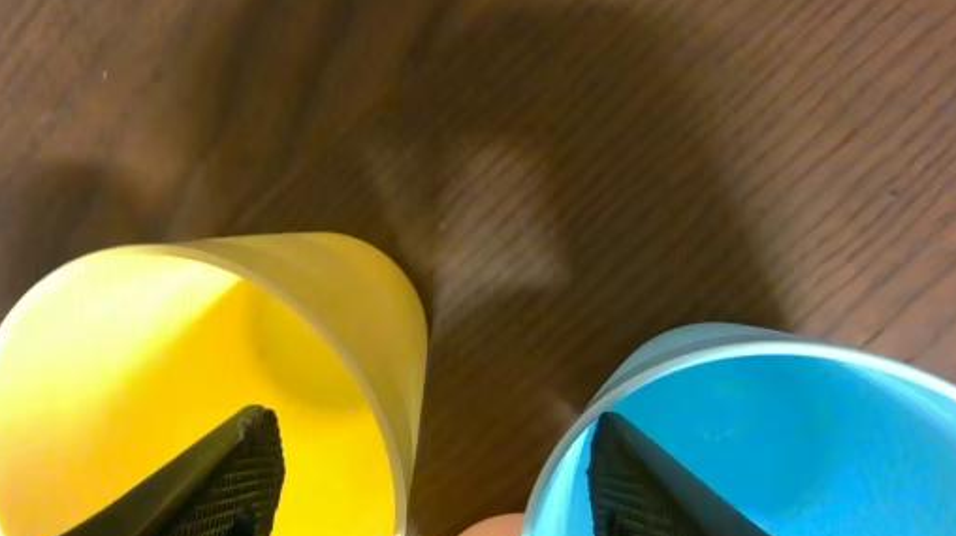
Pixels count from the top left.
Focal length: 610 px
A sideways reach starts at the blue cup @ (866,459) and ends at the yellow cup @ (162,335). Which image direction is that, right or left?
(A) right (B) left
(B) left

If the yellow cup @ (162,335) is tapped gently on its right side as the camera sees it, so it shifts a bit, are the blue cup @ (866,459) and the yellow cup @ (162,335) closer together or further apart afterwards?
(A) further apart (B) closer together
(A) further apart

